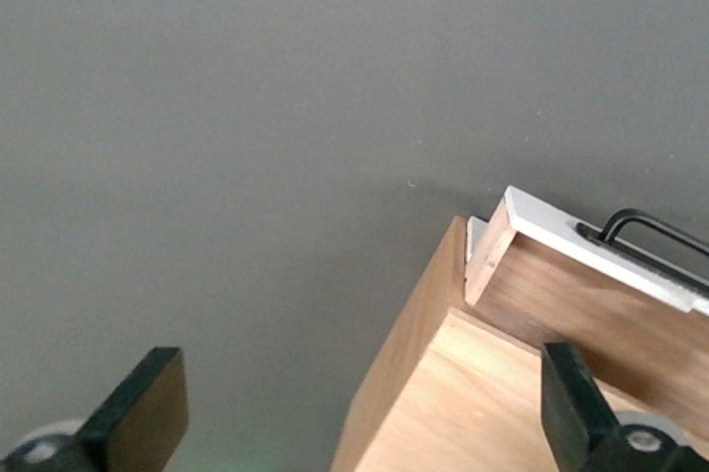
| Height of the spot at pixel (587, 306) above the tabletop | 0.130 m |
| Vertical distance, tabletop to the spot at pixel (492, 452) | 0.210 m |
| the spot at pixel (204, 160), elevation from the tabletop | 0.000 m |
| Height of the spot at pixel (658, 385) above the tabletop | 0.141 m |
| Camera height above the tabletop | 0.600 m |
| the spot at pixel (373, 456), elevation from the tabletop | 0.210 m |
